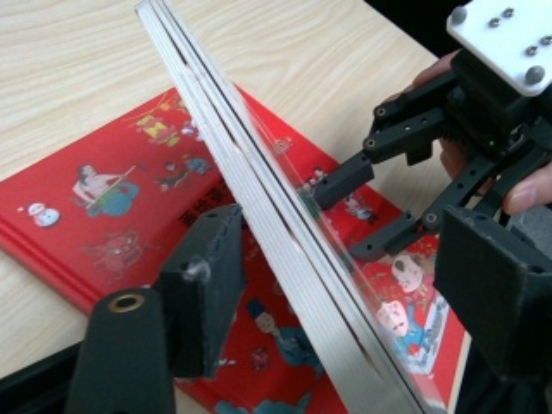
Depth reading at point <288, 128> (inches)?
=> 11
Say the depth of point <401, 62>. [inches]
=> 16
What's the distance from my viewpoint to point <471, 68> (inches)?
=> 7
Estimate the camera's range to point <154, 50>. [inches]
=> 11
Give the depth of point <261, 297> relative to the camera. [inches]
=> 8
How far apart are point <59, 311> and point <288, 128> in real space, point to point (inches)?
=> 7
